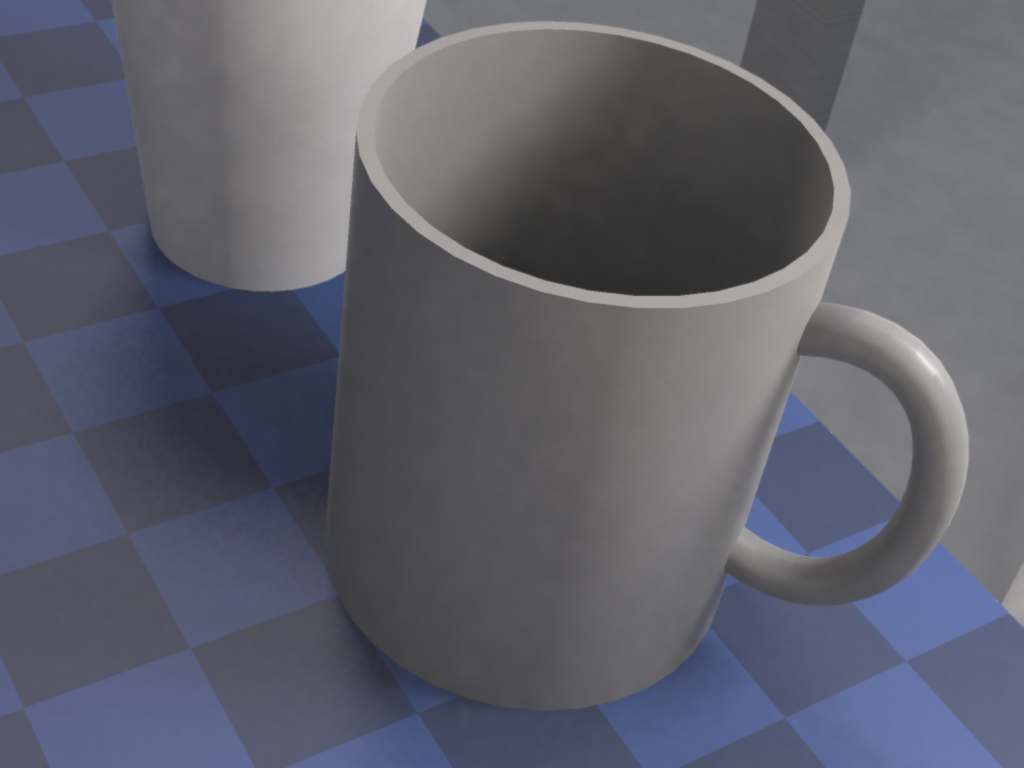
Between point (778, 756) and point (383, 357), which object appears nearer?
point (383, 357)

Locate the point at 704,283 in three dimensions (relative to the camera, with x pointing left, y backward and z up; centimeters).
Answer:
(-4.2, -34.2, 2.2)

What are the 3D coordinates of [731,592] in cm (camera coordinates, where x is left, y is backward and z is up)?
(-4.9, -35.5, -4.7)

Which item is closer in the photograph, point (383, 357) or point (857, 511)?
point (383, 357)

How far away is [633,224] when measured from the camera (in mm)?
345

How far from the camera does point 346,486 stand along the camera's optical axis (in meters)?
0.318

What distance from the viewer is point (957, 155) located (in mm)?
2222

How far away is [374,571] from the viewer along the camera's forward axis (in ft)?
1.044

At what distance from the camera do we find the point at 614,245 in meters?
0.350

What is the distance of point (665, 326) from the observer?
256mm

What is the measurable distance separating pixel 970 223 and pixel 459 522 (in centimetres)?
192.4

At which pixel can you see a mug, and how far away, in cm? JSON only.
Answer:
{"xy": [577, 416], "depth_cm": 26.9}

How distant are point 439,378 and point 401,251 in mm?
24

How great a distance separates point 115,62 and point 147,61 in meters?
0.122

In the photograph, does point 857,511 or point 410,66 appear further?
point 857,511

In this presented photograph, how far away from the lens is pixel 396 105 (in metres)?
0.299

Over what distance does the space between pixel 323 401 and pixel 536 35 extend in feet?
0.368

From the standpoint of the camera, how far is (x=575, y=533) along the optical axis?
11.35 inches
